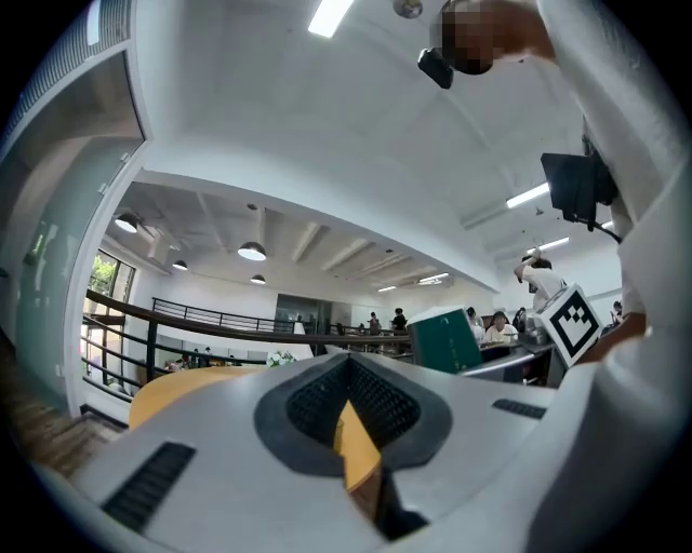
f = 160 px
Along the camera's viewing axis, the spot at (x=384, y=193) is 193.4 centimeters out.
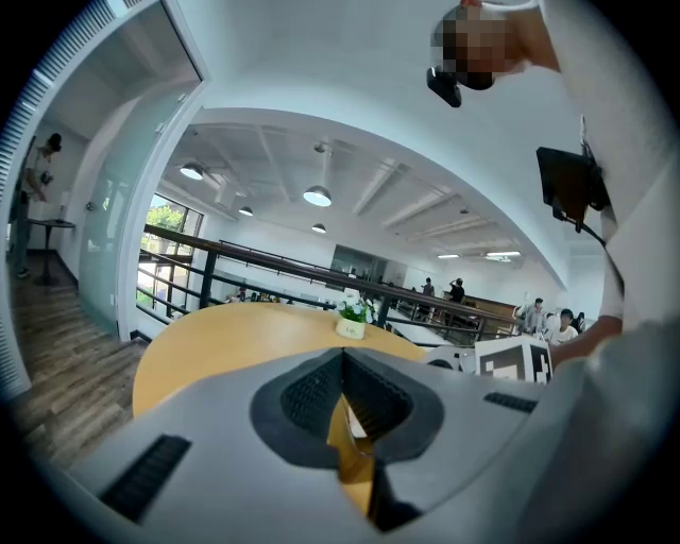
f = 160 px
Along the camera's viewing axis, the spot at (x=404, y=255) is 585.4 centimeters out.
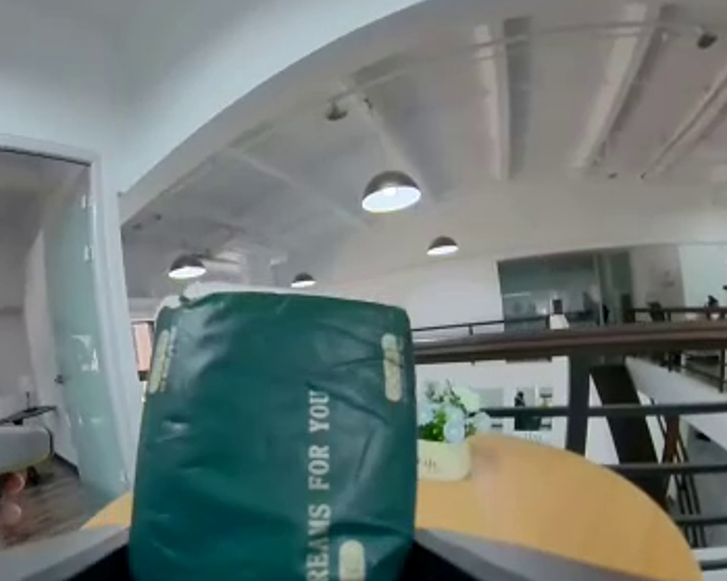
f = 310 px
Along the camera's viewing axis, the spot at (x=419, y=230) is 587.9 centimeters out.
